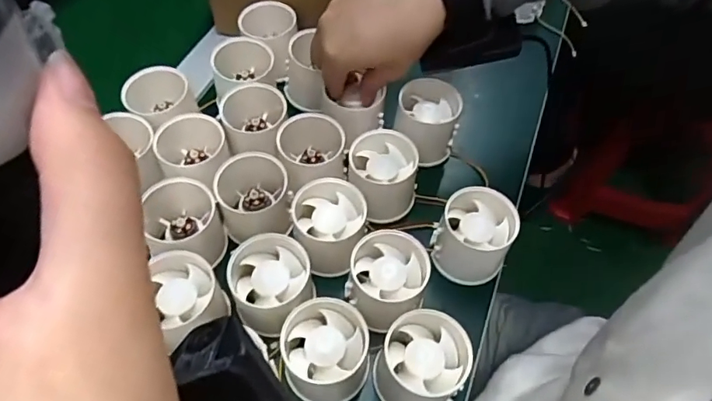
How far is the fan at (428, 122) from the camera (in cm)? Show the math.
Opposite edges: (428, 77), (428, 167)
Real size: about 7.5 cm
Size in the image = 167 - 77 = 90 px
Focal length: about 510 px
Distance = focal length * real size / size in the image = 510 * 7.5 / 90 = 42.5 cm
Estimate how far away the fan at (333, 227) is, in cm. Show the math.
Opposite edges: (328, 177), (328, 277)
Real size: about 7.2 cm
Size in the image = 277 - 177 = 100 px
Distance = focal length * real size / size in the image = 510 * 7.2 / 100 = 36.7 cm
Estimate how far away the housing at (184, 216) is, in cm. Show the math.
Opposite edges: (145, 192), (216, 266)
Real size: about 7.4 cm
Size in the image = sqrt((216 - 145)^2 + (266 - 192)^2) = 103 px
Distance = focal length * real size / size in the image = 510 * 7.4 / 103 = 36.6 cm
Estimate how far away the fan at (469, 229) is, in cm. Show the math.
Opposite edges: (496, 190), (451, 281)
Real size: about 7.4 cm
Size in the image = sqrt((496 - 451)^2 + (281 - 190)^2) = 102 px
Distance = focal length * real size / size in the image = 510 * 7.4 / 102 = 37.0 cm
